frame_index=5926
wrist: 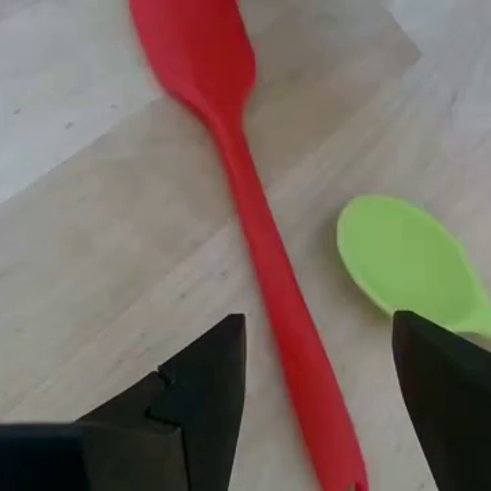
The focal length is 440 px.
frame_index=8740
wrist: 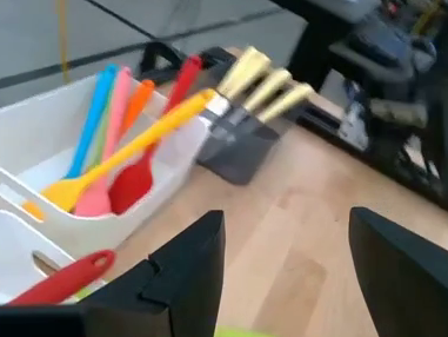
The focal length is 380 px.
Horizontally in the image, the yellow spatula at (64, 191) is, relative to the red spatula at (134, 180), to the left.
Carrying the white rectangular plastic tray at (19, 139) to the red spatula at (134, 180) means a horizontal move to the right in the frame.
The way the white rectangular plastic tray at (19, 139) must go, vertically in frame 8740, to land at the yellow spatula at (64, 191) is down.
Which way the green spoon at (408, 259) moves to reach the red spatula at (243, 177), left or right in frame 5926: left.
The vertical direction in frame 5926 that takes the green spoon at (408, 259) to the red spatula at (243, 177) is up.
